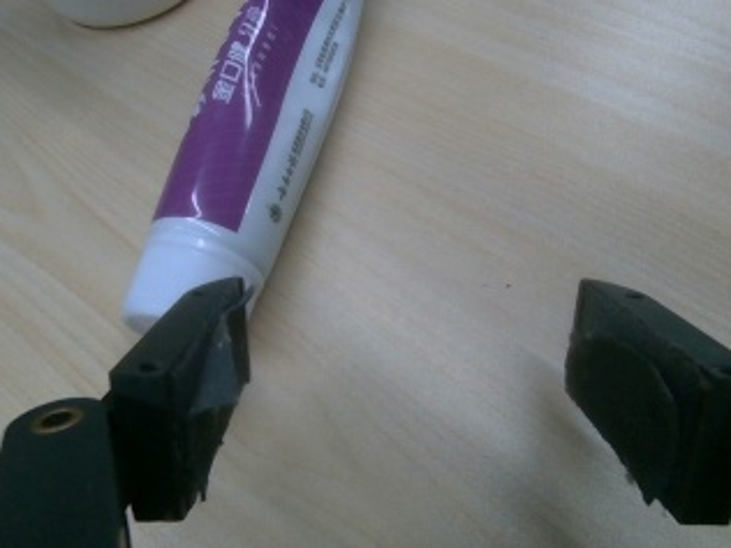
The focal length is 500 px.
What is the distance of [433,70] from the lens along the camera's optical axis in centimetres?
16.6

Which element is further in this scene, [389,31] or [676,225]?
[389,31]

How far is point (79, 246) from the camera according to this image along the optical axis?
14.9 cm

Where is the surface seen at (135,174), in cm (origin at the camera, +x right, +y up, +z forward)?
(-7.4, 3.2, 16.0)

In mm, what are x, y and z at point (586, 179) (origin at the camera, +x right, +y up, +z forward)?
(61, 26, 140)

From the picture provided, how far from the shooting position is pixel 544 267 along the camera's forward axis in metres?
0.13

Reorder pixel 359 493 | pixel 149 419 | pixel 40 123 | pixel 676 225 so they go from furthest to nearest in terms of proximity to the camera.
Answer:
pixel 40 123 > pixel 676 225 > pixel 359 493 > pixel 149 419

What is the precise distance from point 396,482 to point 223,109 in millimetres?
98

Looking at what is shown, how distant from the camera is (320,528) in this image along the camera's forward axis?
0.11 meters

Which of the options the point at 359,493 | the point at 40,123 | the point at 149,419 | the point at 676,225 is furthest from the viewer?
the point at 40,123

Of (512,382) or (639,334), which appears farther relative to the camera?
(512,382)

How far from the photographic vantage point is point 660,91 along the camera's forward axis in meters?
0.15

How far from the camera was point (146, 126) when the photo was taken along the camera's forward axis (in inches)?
6.70

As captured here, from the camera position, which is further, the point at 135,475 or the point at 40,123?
the point at 40,123

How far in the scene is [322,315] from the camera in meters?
0.13

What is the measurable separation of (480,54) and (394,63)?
2.8 centimetres

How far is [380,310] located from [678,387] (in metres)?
0.07

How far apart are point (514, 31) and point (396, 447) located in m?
0.14

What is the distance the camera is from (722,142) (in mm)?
141

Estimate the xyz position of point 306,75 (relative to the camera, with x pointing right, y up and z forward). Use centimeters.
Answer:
(-1.7, 5.7, 14.4)

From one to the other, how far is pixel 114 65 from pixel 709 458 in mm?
212

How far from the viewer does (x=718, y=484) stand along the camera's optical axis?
6.6 centimetres
